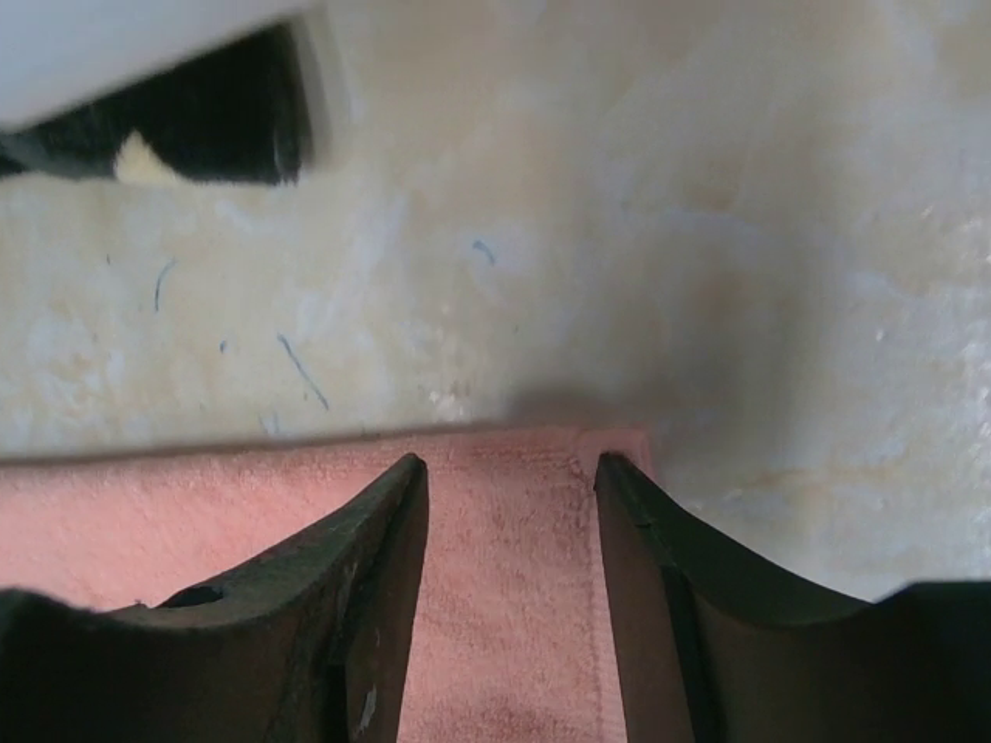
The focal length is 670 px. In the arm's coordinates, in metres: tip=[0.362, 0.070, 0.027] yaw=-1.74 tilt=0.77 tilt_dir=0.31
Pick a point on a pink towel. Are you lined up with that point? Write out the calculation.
Pink towel: at (102, 533)
Spot straight below the gripper: (539, 451)
Offset right in the picture ~ -0.171 m
Offset up in the picture ~ -0.055 m
Picture right, in the arm's axes = (cos(yaw), sin(yaw)) = (cos(-1.74), sin(-1.74)) = (-0.168, -0.986)
Picture up, in the arm's axes = (-sin(yaw), cos(yaw)) = (0.986, -0.168)
Move = offset right * picture right + offset up * picture up = -0.171 * (-0.168, -0.986) + (-0.055) * (0.986, -0.168) = (-0.026, 0.178) m
Target = tip + move = (0.362, 0.070) + (-0.026, 0.178) = (0.336, 0.248) m
Length of the move = sqrt((-0.026)**2 + 0.178**2) = 0.180 m
Lined up (within 0.02 m)? 0.180 >= 0.02, so no
